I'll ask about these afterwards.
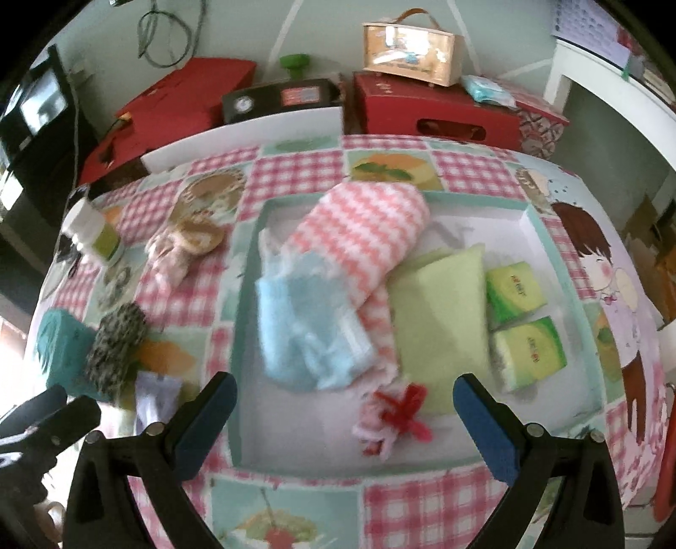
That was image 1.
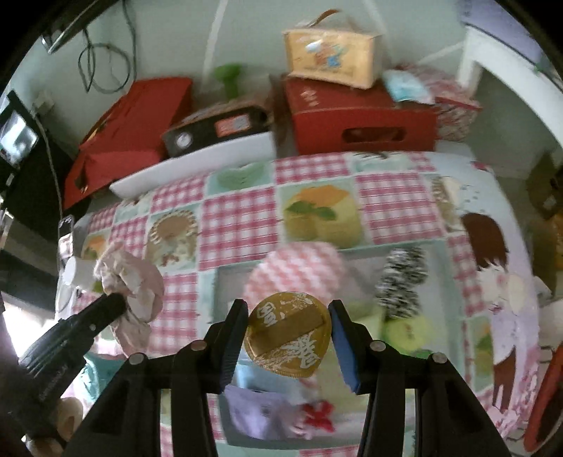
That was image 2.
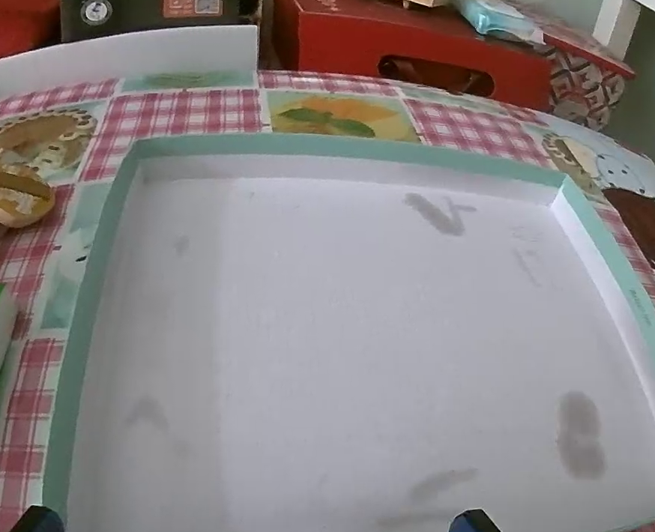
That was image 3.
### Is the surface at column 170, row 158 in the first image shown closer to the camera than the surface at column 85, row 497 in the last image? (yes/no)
No

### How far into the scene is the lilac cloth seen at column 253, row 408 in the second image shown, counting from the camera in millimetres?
170

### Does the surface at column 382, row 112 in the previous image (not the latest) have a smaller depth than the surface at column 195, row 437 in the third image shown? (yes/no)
No

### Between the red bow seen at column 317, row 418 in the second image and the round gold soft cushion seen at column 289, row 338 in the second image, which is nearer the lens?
round gold soft cushion

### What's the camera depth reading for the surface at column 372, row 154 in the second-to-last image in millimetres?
332

